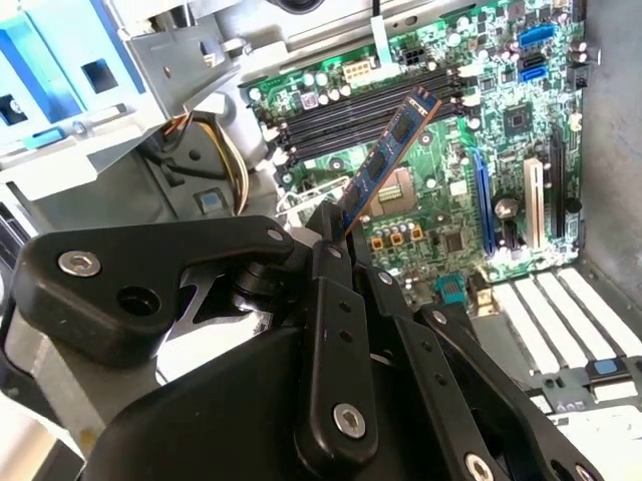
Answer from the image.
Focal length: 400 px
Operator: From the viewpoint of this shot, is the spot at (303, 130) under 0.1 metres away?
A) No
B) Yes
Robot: A
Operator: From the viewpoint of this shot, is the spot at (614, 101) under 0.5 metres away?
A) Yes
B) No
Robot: A
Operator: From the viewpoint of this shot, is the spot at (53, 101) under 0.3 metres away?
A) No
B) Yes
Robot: B
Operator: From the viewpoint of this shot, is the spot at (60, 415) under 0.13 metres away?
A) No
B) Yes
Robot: B
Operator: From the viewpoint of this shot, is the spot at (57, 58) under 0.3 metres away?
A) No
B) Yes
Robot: B
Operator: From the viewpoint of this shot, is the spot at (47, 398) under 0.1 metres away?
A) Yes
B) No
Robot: A
